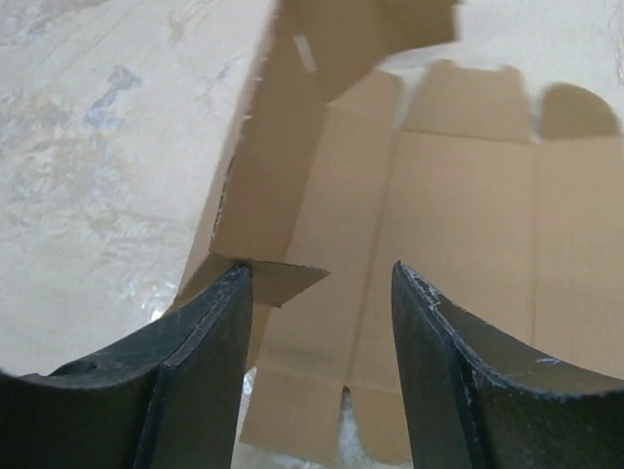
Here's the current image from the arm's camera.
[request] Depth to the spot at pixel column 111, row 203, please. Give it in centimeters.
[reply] 34.8 cm.
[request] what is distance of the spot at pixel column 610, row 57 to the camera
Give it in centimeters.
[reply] 32.6 cm.
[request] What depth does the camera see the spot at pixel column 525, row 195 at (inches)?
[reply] 11.8 in.
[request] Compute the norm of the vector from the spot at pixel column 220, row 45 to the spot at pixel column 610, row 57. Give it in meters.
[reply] 0.284 m.
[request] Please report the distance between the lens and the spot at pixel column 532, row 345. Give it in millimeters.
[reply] 267 mm.
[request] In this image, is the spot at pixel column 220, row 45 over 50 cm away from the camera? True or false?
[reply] False.
